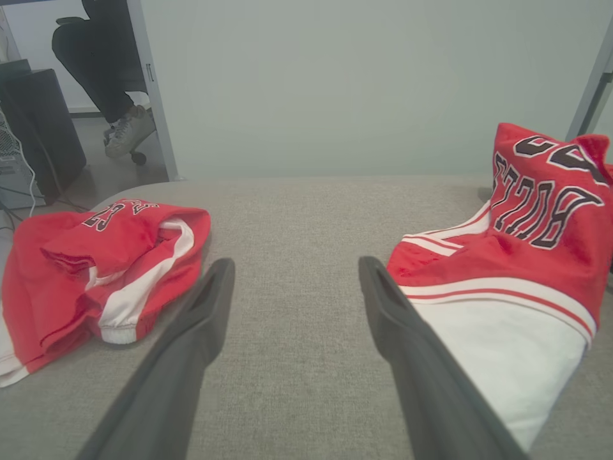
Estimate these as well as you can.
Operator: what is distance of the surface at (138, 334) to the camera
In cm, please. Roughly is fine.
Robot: Looks like 22 centimeters.
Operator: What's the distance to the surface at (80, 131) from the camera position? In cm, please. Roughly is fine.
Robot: Maybe 229 centimeters.
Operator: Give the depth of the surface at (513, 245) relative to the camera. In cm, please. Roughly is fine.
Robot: 25 centimeters.
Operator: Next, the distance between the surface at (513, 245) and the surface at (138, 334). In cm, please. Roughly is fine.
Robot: It comes to 30 centimeters.
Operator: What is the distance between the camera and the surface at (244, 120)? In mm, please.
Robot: I'd say 764 millimeters.
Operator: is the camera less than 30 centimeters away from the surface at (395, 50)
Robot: no
